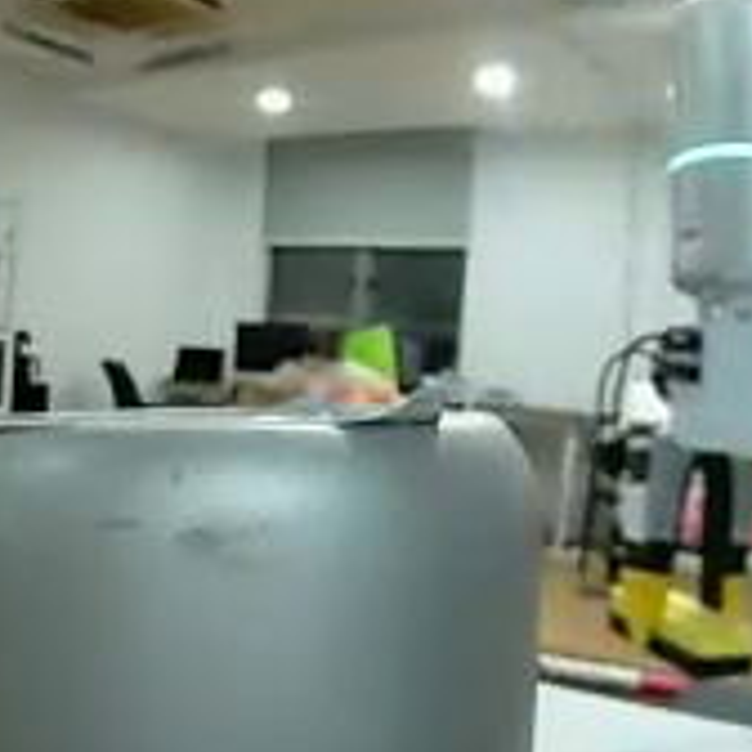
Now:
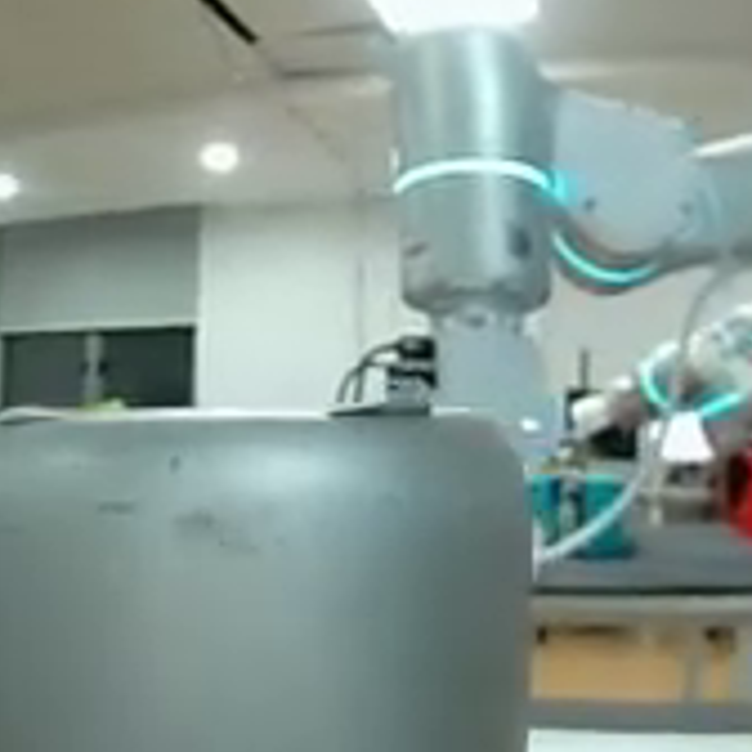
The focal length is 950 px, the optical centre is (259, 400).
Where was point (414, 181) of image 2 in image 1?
[689, 161]
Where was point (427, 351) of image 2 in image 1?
[693, 343]
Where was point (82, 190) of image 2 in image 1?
[355, 107]
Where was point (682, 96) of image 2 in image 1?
out of view
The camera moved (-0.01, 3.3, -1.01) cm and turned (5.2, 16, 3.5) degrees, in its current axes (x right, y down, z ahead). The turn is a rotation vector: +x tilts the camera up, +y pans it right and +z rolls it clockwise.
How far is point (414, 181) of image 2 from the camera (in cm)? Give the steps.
Match in image 1: (689, 161)
Lens distortion: too large to triangulate
Depth by eye ≈ 57.0 cm
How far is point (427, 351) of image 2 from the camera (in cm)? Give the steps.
Match in image 1: (693, 343)
Lens distortion: too large to triangulate
Depth by eye ≈ 56.0 cm
